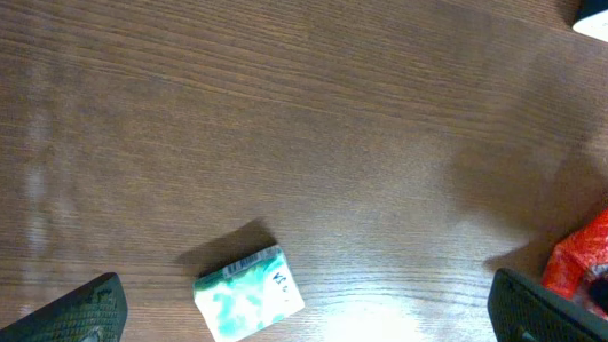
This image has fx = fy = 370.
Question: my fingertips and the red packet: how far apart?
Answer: 38.5 centimeters.

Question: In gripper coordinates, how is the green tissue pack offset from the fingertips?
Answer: Left by 4.7 centimeters / down by 14.3 centimeters / forward by 13.8 centimeters.

